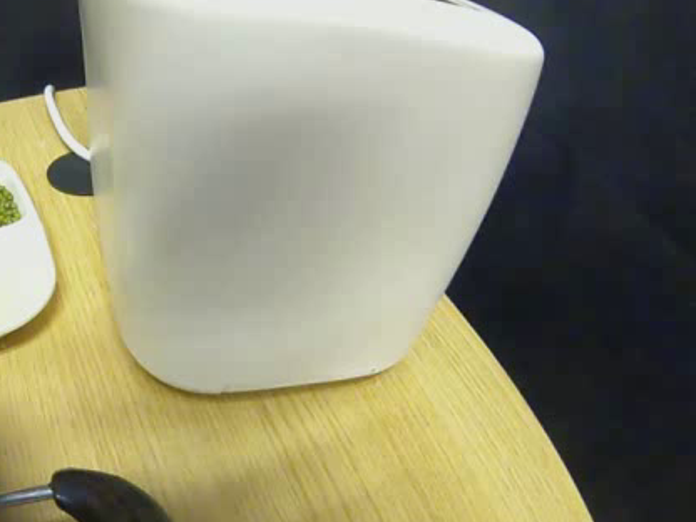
Of point (203, 454) and the white toaster located at (295, 176), the lower depth value goes to the white toaster located at (295, 176).
Of point (372, 507) and point (337, 194), the lower depth value goes to point (337, 194).
Of point (154, 64) and point (89, 345), the lower depth value goes to point (154, 64).
